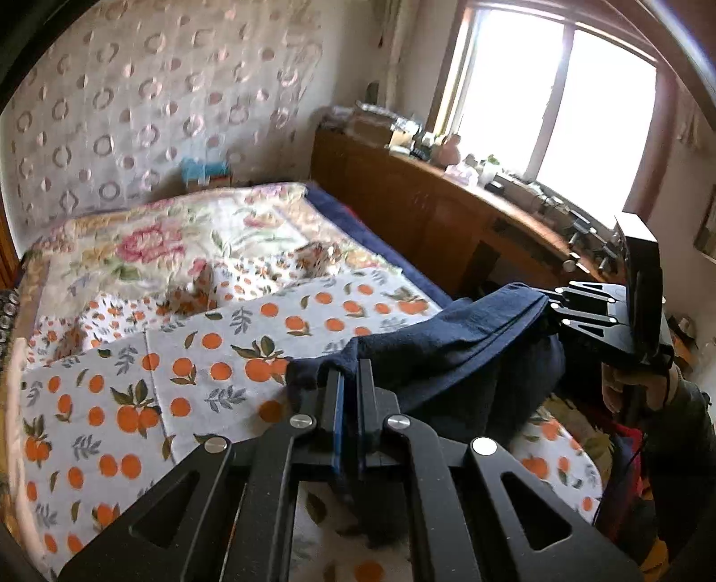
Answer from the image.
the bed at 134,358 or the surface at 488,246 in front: the bed at 134,358
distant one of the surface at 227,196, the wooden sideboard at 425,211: the wooden sideboard at 425,211
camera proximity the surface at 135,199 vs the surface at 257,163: the surface at 135,199
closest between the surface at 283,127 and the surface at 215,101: the surface at 215,101
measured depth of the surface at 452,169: 132 centimetres
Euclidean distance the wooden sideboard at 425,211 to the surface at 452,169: 29 centimetres
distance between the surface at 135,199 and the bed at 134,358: 178 centimetres
